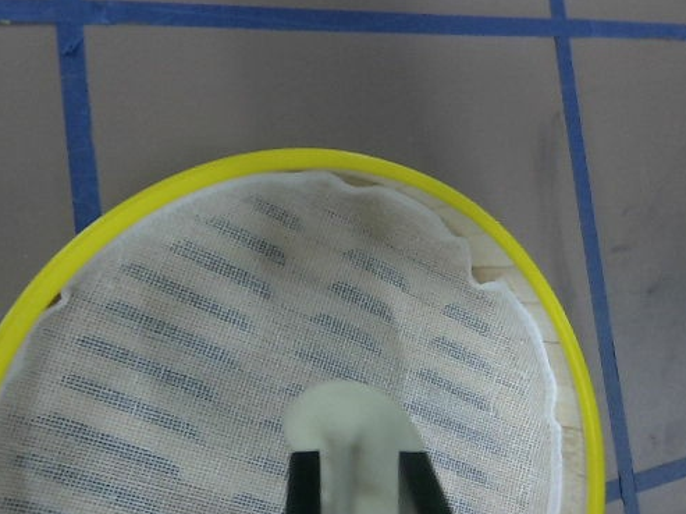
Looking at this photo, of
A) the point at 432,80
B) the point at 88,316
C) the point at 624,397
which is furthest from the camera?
the point at 624,397

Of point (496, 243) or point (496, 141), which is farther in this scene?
point (496, 141)

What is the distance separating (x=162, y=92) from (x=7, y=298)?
98 millimetres

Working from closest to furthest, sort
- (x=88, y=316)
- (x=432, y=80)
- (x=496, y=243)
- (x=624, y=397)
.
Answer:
(x=88, y=316)
(x=496, y=243)
(x=432, y=80)
(x=624, y=397)

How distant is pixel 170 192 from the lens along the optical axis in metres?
0.206

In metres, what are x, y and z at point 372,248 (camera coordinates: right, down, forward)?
(0.011, -0.003, 0.257)

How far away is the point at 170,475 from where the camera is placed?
0.720 ft

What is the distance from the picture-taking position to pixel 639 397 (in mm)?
340

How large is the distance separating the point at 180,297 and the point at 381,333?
8.1 cm

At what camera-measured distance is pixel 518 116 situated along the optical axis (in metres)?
0.325

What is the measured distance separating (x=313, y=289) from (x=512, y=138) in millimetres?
138

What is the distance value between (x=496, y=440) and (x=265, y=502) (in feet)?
0.328

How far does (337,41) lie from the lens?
28.8 cm

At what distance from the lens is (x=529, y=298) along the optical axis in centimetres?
25.9

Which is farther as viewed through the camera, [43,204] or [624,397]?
[624,397]

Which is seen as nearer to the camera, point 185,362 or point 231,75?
point 185,362

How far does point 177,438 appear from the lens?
0.729 feet

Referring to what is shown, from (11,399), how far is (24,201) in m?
0.071

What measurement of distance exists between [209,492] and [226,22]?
18.5cm

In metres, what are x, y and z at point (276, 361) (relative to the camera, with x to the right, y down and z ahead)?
(-0.025, 0.039, 0.241)

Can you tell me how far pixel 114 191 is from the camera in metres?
0.242

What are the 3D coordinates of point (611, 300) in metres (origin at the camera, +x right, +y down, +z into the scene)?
(0.138, 0.022, 0.339)

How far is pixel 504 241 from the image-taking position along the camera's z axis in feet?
0.817
